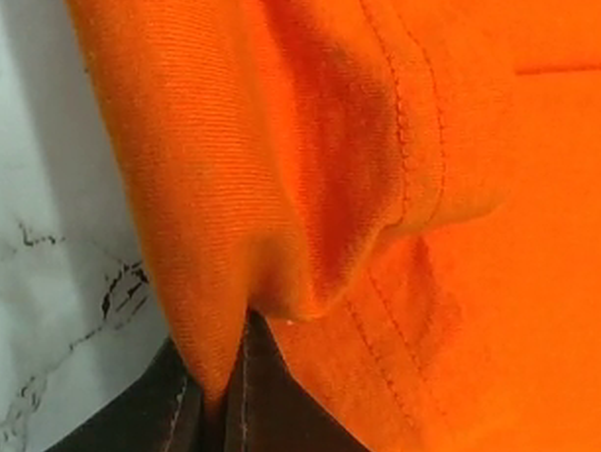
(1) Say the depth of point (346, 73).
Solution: 5.2 inches.
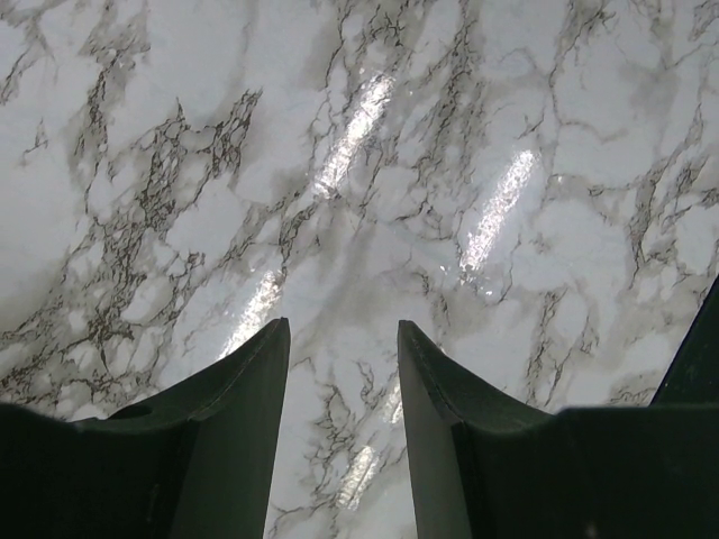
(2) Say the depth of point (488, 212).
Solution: 12.9 inches.
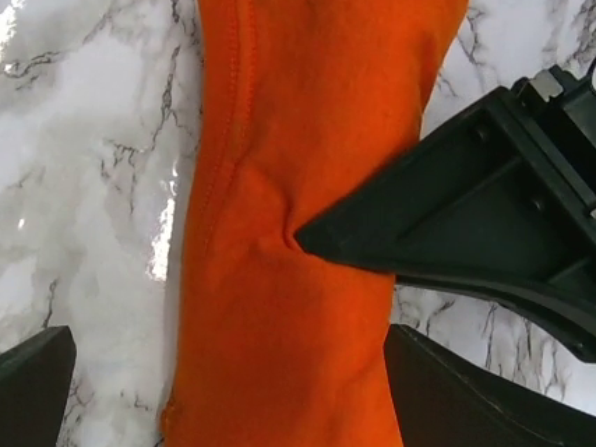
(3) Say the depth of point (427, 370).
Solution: 4.6 inches.
